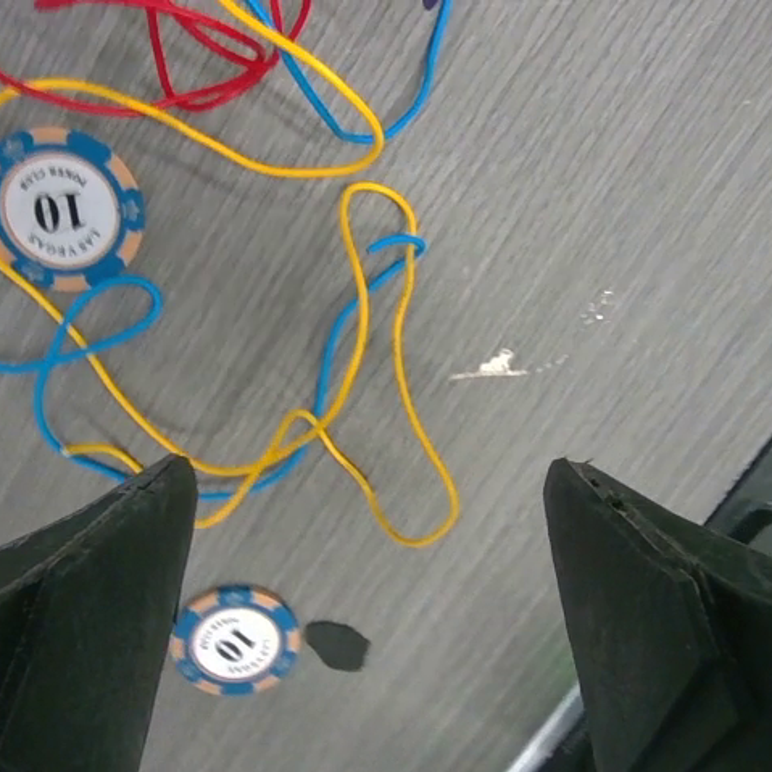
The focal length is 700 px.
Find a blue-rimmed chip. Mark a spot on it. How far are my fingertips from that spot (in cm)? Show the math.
Where the fingertips would meet: at (379, 475), depth ≈ 14.9 cm
Blue-rimmed chip: at (55, 189), depth ≈ 17.2 cm
Forward = object depth - fingertip depth = 17.2 - 14.9 = 2.3 cm
Right of the fingertips ≈ -8.1 cm
Down from the fingertips ≈ -6.8 cm
Distance = √(forward² + right² + down²) = √(2.3² + (-8.1)² + (-6.8)²) = 10.8 cm
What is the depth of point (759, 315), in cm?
22.1
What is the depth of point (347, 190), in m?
0.186
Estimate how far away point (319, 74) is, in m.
0.177
